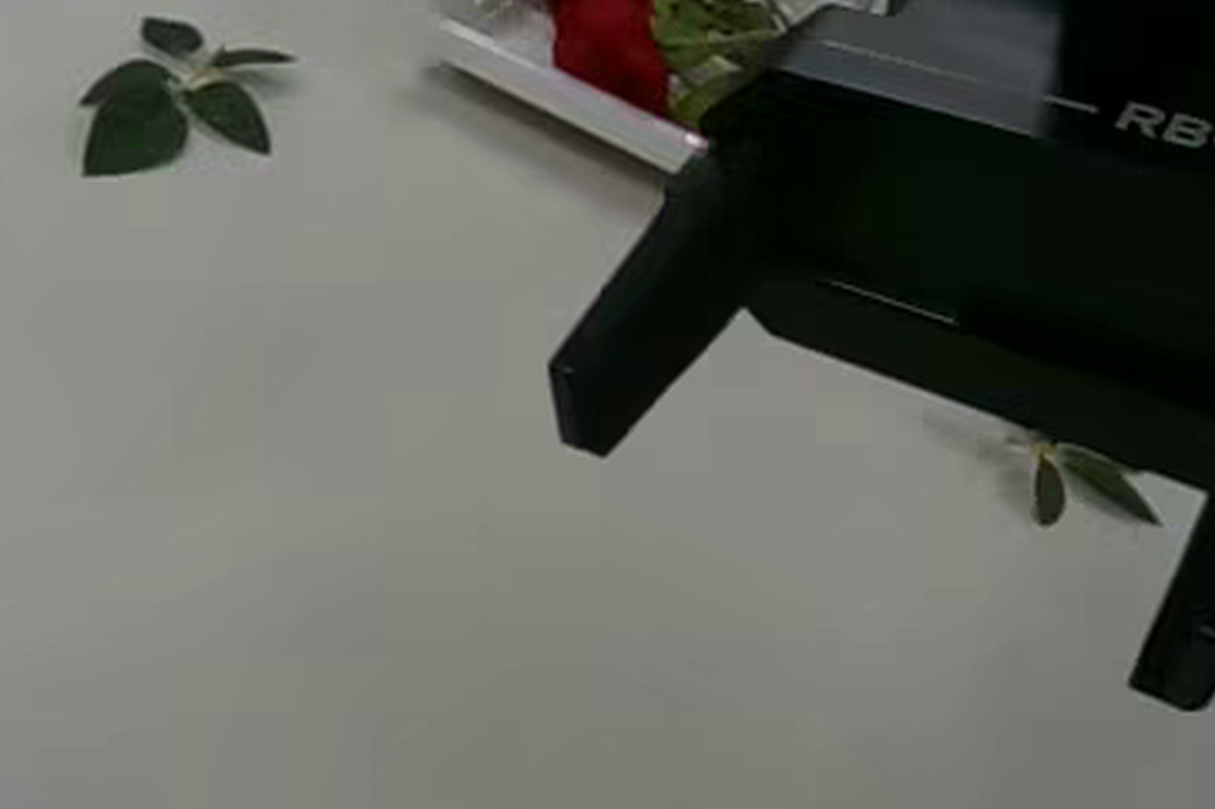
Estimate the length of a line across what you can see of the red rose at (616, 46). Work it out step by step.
Actual size ~ 6.0 cm
Opposite edges: (555, 46), (656, 46)
Apparent size = 656 - 555 = 101 px
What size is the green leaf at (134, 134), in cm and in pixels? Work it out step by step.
Actual size ~ 5.2 cm
Opposite edges: (87, 142), (186, 126)
Apparent size = sqrt((186 - 87)**2 + (142 - 126)**2) = 100 px
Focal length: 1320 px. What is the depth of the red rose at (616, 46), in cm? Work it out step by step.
Distance = focal length * actual size / apparent size = 1320 * 6.0 / 101 = 78.4 cm
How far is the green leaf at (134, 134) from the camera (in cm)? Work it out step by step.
Distance = focal length * actual size / apparent size = 1320 * 5.2 / 100 = 68.6 cm
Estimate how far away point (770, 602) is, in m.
0.559
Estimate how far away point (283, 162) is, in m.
0.679
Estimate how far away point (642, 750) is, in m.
0.484
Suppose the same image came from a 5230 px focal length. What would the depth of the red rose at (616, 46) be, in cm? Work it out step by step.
Distance = focal length * actual size / apparent size = 5230 * 6.0 / 101 = 310.7 cm
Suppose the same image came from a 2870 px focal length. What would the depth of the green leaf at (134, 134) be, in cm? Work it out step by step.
Distance = focal length * actual size / apparent size = 2870 * 5.2 / 100 = 149.2 cm
